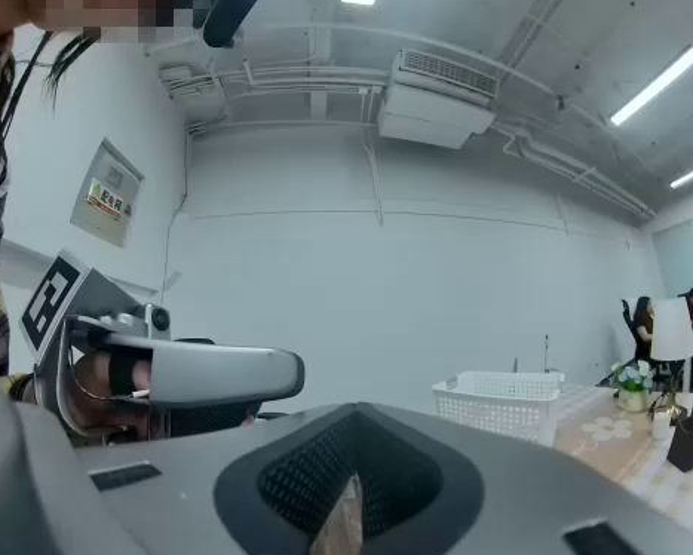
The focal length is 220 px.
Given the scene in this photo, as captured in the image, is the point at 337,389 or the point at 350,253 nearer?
the point at 337,389

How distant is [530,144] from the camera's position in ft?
5.372

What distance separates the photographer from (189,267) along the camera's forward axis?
158.7cm

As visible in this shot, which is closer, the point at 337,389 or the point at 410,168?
the point at 337,389

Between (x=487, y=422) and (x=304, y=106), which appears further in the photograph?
(x=304, y=106)

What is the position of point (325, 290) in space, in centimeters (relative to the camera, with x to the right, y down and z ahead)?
(-15.5, 9.3, 166.0)

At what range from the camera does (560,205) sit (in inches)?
87.25

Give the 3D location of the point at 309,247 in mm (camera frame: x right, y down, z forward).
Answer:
(-288, -236, 1720)

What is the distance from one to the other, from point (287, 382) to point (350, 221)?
177.8 centimetres

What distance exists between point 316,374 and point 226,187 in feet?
5.587

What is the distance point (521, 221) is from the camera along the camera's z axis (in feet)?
6.684

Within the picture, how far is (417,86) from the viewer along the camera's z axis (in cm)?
140.0

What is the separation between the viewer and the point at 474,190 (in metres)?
2.036

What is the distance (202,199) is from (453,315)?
234.0 cm

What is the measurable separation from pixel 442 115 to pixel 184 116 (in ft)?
7.360

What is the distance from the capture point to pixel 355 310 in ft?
5.400

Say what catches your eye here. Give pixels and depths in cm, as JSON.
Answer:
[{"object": "basket", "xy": [500, 405], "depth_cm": 43.3}]

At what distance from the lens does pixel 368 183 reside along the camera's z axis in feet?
6.230
